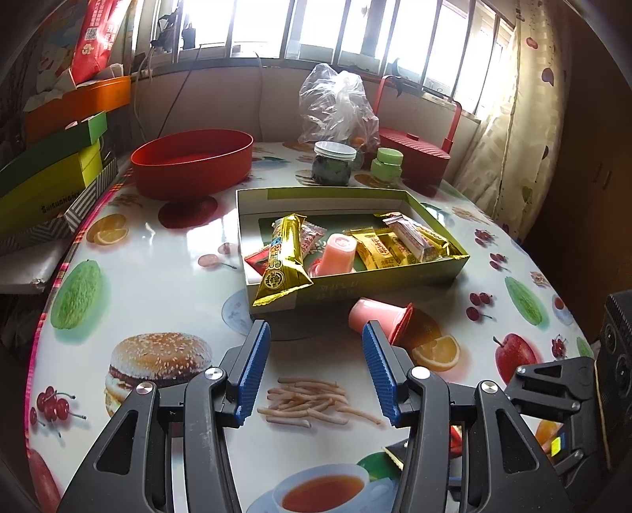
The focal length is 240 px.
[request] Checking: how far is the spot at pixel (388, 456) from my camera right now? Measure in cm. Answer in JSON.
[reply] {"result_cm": 12}
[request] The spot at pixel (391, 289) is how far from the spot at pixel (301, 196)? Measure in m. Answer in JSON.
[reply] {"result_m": 0.16}
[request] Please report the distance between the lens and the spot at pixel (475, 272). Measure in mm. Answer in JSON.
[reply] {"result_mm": 282}
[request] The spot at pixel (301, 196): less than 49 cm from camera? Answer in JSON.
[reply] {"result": true}
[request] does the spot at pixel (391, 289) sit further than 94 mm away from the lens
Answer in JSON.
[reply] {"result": true}
